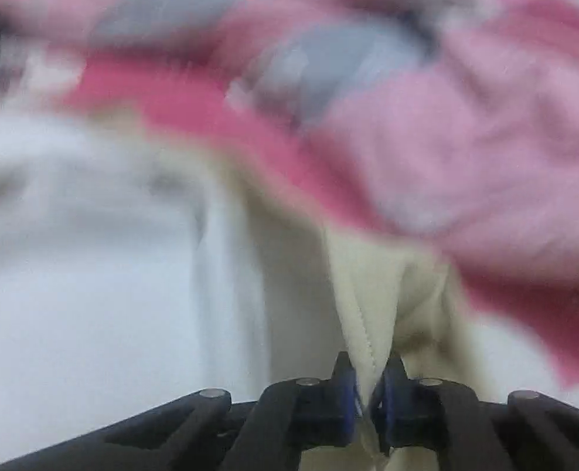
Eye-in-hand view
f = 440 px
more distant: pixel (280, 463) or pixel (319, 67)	pixel (319, 67)
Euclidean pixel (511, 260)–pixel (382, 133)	5.9 inches
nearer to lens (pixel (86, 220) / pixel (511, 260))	pixel (86, 220)
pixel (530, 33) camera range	14.7 inches
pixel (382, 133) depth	13.8 inches
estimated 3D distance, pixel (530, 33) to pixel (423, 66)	4.9 inches
